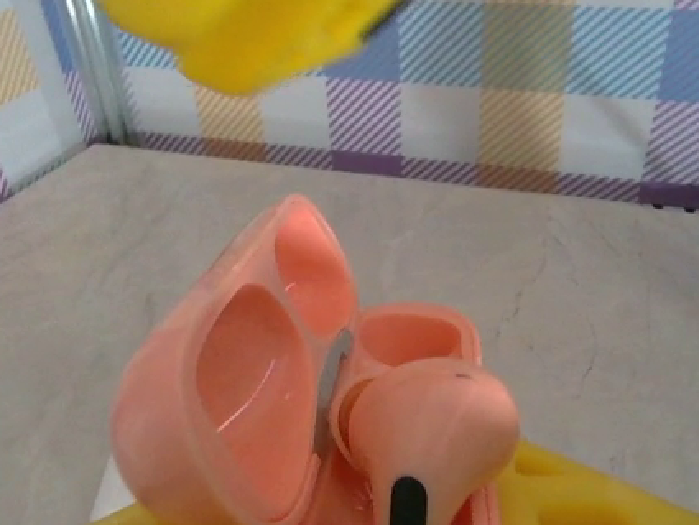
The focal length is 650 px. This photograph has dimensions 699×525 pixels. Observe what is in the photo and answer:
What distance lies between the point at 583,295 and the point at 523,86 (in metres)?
0.26

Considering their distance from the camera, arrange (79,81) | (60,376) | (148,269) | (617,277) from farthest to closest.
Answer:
1. (79,81)
2. (148,269)
3. (617,277)
4. (60,376)

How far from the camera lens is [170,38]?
0.309ft

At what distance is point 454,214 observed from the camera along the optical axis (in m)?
0.60

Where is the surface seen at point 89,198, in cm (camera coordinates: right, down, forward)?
(-26.7, -6.7, 67.8)

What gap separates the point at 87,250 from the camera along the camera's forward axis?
59.5 cm

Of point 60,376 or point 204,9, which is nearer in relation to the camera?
point 204,9

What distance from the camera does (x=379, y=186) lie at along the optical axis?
0.66 meters

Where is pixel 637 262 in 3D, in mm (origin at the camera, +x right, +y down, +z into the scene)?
(238, 0, 521)

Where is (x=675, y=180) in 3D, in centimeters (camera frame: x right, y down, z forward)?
(33.8, -8.5, 64.7)

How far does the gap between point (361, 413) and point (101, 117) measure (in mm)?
840

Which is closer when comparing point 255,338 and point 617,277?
point 255,338

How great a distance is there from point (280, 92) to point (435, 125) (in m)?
0.19

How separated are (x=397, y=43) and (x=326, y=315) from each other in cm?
62.6

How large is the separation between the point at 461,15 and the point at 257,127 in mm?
287

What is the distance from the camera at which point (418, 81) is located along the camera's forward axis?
0.69 metres

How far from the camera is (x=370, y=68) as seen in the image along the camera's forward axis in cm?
69.7

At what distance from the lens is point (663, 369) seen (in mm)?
422

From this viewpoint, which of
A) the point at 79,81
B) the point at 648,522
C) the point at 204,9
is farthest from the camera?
the point at 79,81

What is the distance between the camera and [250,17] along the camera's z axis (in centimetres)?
11.6

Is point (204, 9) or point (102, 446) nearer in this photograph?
point (204, 9)

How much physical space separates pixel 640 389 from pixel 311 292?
0.38 m

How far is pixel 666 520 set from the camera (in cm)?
6.4
